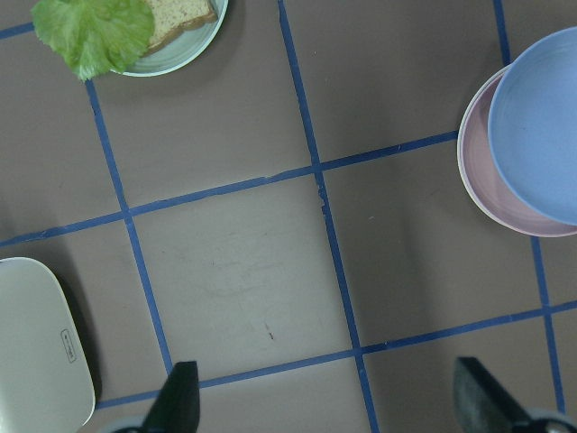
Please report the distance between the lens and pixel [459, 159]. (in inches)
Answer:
Its depth is about 18.6 inches.
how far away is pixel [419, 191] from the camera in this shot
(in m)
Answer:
Its depth is about 0.506 metres.
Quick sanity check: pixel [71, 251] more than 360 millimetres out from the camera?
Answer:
Yes
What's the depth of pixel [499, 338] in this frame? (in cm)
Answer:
Pixel [499, 338] sits about 52.7 centimetres away.
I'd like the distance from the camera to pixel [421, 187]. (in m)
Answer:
I'd estimate 0.505 metres.
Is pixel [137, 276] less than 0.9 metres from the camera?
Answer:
Yes
